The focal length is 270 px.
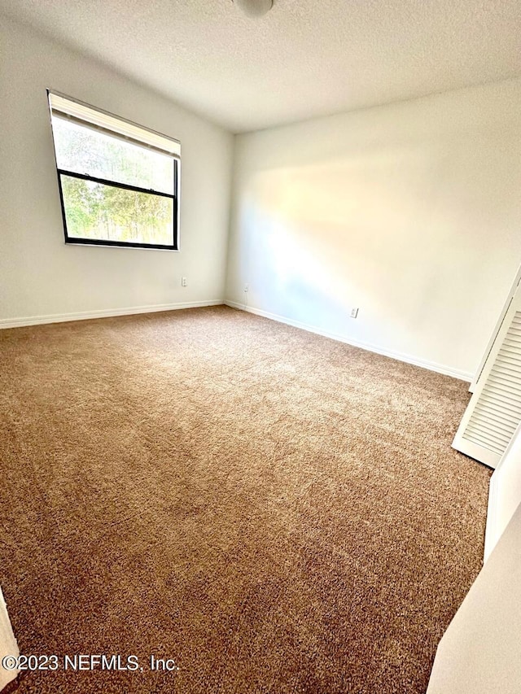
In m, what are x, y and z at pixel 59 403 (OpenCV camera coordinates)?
(-1.18, 0.33, 1.61)

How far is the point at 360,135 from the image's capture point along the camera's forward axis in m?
2.77

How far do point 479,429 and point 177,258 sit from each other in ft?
11.6

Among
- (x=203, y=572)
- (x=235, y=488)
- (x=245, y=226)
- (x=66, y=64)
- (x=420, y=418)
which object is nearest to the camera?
(x=203, y=572)

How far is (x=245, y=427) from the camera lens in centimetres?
159

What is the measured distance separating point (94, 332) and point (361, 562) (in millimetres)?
2818

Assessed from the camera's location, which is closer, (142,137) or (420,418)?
(420,418)

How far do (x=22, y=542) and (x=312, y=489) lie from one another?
42.1 inches

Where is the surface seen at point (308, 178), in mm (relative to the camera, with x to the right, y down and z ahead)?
(564, -1961, 3199)

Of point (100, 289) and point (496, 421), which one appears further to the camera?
point (100, 289)

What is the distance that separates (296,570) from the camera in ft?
2.99

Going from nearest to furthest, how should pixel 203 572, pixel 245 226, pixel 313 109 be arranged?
pixel 203 572, pixel 313 109, pixel 245 226

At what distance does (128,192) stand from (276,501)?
3339 millimetres

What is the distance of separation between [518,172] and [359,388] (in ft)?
6.76

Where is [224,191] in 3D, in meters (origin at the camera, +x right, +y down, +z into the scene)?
(-0.51, -2.19, 3.87)

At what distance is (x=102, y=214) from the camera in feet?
9.46

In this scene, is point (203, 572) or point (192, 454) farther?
point (192, 454)

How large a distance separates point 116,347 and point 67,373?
1.81ft

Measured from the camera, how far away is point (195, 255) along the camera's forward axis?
12.6 feet

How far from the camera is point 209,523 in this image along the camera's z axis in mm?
1036

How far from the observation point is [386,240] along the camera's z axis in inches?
111

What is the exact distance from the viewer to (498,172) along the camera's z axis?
2.18 metres

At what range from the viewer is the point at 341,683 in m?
0.68
